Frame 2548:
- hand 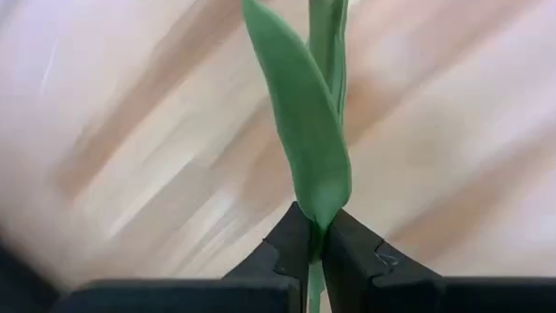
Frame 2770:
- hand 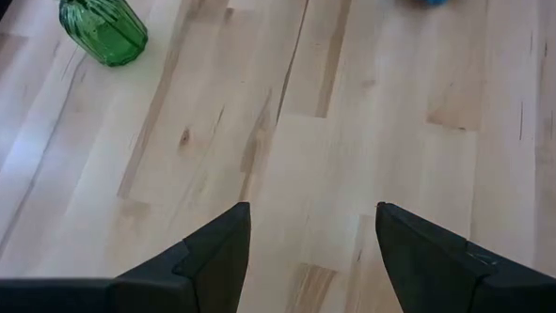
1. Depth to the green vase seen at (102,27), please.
29.1 centimeters.
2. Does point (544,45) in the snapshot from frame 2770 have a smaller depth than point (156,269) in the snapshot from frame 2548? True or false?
False.
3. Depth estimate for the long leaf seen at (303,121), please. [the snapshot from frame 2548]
9.2 centimeters.
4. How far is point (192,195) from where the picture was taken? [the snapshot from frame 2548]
14.6 centimeters.
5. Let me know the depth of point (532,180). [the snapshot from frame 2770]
24.0 centimeters.
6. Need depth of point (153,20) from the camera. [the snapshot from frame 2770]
34.3 centimeters.
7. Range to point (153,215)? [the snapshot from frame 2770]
27.4 centimeters.
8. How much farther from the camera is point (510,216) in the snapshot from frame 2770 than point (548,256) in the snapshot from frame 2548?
10.1 centimeters.
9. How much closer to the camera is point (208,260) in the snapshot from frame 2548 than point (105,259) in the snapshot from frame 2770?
11.1 centimeters.
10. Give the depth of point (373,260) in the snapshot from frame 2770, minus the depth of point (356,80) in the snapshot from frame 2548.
11.6 centimeters.
